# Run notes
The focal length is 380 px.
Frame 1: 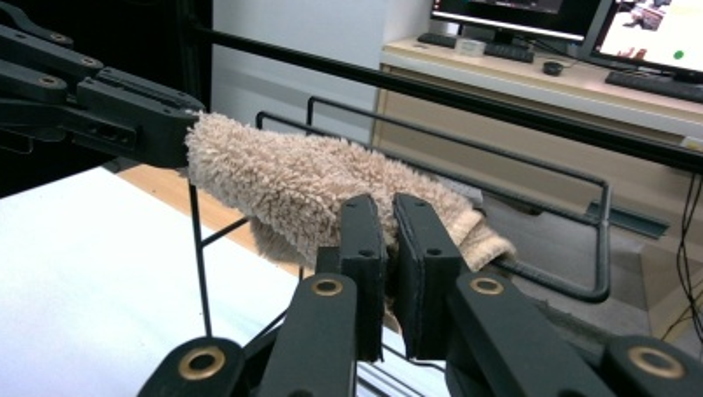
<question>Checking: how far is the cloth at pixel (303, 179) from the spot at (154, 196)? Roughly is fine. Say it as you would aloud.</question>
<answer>Five hundred seventy-four millimetres.</answer>
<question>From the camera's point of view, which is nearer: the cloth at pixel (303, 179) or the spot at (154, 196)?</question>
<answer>The cloth at pixel (303, 179).</answer>
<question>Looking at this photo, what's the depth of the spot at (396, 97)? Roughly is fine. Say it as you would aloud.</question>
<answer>One thousand four hundred forty-four millimetres.</answer>
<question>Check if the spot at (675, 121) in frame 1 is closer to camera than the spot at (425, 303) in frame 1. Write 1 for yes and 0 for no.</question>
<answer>0</answer>
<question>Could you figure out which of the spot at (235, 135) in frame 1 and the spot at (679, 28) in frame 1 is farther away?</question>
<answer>The spot at (679, 28) in frame 1.</answer>
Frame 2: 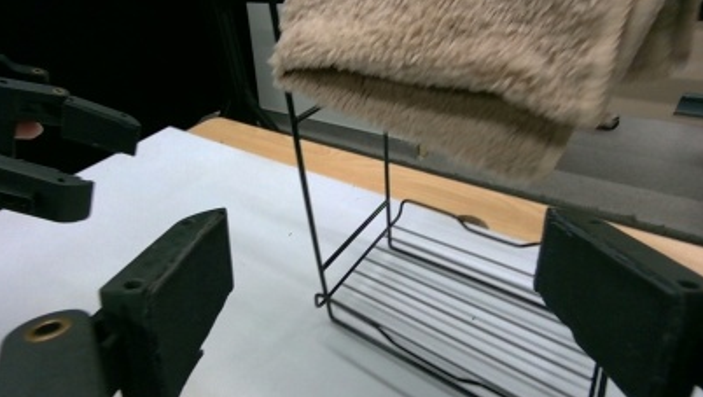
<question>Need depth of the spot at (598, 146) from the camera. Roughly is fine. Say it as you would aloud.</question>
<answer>One thousand six hundred twenty-six millimetres.</answer>
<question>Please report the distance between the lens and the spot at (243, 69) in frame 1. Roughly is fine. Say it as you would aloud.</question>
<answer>One thousand seven hundred thirteen millimetres.</answer>
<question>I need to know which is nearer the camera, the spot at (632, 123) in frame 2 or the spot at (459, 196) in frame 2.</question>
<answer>The spot at (459, 196) in frame 2.</answer>
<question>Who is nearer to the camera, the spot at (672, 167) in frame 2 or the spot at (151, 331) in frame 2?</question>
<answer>The spot at (151, 331) in frame 2.</answer>
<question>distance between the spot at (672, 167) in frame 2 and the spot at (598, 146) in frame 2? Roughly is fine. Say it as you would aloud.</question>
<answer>Two hundred sixty-two millimetres.</answer>
